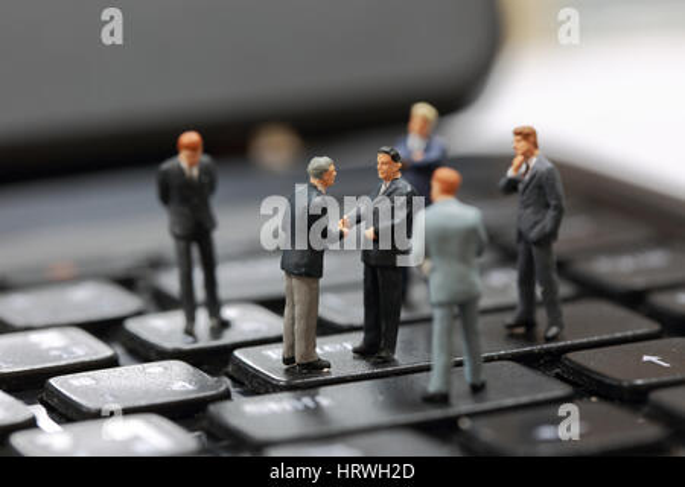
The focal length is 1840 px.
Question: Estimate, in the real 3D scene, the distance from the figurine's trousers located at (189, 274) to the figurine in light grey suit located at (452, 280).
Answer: 3.5 cm

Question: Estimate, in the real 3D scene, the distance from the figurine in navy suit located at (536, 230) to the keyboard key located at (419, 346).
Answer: 1.6 cm

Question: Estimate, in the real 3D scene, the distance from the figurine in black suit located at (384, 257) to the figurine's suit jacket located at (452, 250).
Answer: 1.0 cm

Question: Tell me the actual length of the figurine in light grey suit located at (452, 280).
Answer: 2.0 cm

